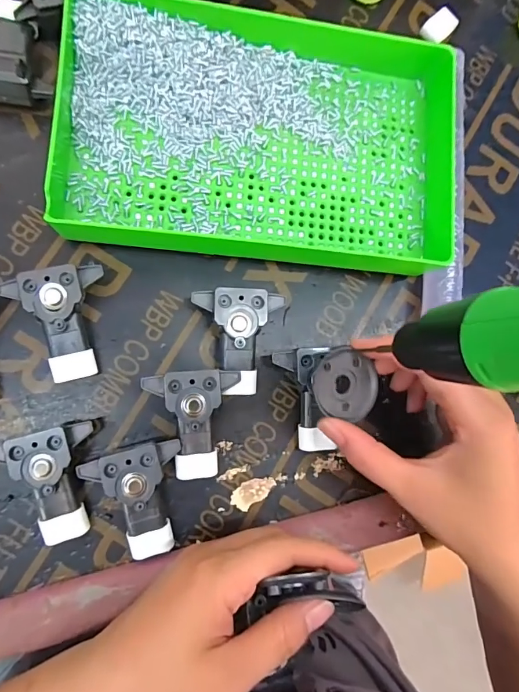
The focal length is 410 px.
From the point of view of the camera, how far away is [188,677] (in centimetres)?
17.7

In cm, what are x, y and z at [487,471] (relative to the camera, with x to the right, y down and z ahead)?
(11.1, 6.2, 21.1)

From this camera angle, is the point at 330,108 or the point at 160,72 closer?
the point at 160,72

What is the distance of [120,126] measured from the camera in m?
0.257

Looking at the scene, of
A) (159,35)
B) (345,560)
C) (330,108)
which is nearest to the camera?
(345,560)

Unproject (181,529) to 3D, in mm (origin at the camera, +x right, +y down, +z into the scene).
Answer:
(-50, 115, 253)

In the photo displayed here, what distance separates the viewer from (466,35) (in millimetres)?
335

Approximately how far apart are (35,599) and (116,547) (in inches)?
1.97

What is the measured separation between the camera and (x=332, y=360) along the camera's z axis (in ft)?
0.788

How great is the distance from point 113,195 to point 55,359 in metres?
0.107

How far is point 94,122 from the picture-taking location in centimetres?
25.1

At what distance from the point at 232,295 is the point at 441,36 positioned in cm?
25.8

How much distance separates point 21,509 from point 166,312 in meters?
0.147

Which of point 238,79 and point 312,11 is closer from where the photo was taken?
point 238,79

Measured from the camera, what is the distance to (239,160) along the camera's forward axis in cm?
26.9

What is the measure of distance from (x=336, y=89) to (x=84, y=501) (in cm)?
31.7

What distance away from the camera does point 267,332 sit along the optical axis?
278 millimetres

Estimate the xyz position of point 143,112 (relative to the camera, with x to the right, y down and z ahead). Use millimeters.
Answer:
(-74, -148, 259)

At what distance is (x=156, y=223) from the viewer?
256 mm

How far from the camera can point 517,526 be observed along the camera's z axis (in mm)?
220

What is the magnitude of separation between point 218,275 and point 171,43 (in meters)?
0.142

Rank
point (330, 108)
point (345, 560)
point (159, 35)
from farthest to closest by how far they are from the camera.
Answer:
point (330, 108), point (159, 35), point (345, 560)
